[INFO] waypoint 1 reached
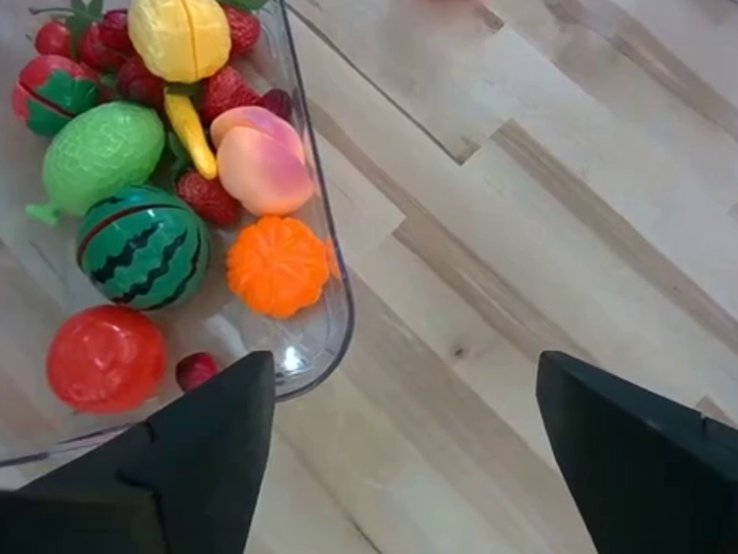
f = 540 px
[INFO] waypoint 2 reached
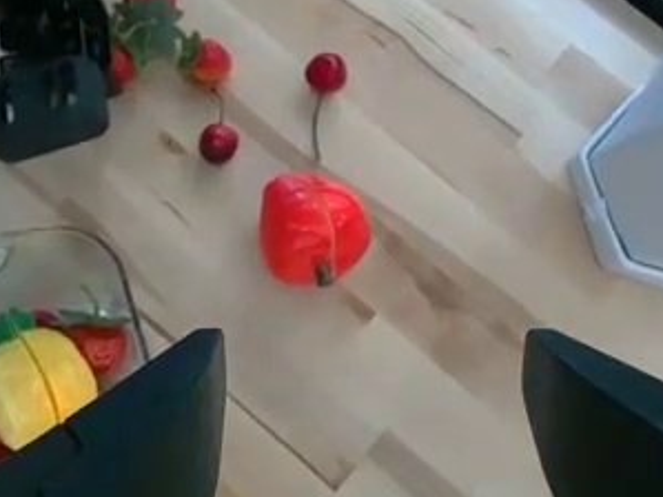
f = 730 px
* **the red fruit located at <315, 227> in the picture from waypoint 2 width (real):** 5.8 centimetres
